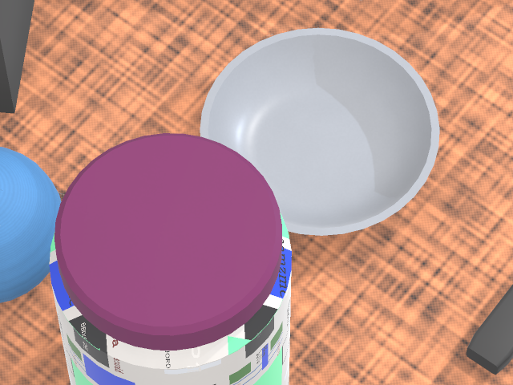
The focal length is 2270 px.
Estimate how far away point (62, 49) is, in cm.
87.3
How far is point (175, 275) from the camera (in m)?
0.696
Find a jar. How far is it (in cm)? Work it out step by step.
Location: (172, 268)
Opposite edges: (50, 259), (291, 259)
Apparent span = 291 - 50 = 241 px
Physical span ≈ 7.6 cm
Depth = focal length · physical span / apparent span = 2270 · 7.6 / 241 = 71.6 cm
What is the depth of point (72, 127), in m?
0.856
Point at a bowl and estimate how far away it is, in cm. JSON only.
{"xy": [327, 127], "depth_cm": 85.1}
